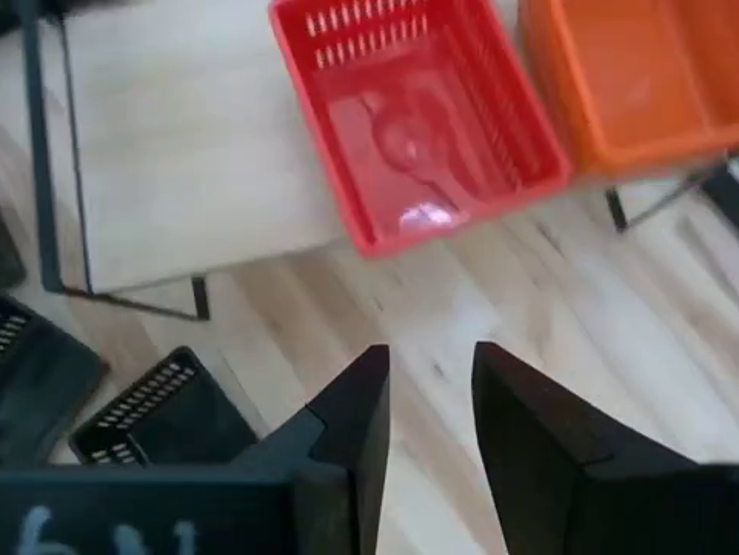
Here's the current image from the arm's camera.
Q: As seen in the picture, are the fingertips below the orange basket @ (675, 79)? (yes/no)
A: yes
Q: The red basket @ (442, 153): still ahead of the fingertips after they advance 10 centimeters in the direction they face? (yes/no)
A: yes
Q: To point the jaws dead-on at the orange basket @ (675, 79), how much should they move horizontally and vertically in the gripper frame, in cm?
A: right 17.9 centimeters / up 6.5 centimeters
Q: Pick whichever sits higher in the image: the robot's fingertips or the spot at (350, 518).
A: the robot's fingertips
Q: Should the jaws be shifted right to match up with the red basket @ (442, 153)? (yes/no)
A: yes
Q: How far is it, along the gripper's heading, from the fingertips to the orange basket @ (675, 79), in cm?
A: 24.7 centimeters
